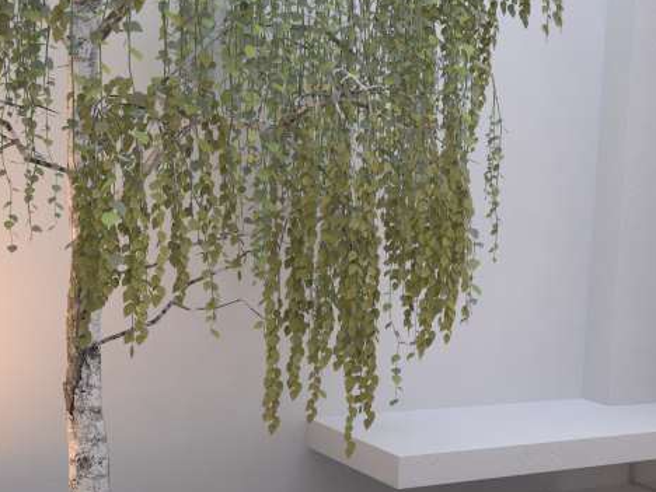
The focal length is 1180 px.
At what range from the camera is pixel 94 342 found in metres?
3.38

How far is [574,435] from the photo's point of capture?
3.94m

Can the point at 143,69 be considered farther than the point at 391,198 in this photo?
Yes

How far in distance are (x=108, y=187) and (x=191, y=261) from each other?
1.54m

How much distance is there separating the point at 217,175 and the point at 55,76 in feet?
1.77

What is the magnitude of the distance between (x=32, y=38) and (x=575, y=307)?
8.54 feet

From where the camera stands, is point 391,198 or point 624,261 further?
point 624,261

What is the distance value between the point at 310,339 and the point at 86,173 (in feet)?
1.96

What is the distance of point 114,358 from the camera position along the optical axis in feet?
13.0

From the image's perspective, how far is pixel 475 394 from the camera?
4.50 metres

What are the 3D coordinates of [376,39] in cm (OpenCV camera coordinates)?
(14, -65, 393)

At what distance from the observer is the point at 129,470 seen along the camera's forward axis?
4004mm

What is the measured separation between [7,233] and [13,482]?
2.44ft

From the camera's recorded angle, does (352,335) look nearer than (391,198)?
Yes

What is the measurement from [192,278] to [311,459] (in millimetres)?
756

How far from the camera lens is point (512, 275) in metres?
4.53

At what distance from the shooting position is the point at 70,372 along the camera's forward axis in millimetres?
3370

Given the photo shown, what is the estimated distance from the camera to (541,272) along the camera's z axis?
4585 millimetres

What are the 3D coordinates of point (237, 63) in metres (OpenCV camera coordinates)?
(-0.17, -0.35, 2.51)

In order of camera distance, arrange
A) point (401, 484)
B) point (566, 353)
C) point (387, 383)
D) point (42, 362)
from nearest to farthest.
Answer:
1. point (401, 484)
2. point (42, 362)
3. point (387, 383)
4. point (566, 353)

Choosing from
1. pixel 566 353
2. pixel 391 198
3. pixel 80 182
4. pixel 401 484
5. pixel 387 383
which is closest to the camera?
pixel 80 182

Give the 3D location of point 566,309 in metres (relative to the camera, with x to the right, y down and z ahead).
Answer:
(0.92, 0.24, 4.64)

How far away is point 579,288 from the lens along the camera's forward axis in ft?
15.3
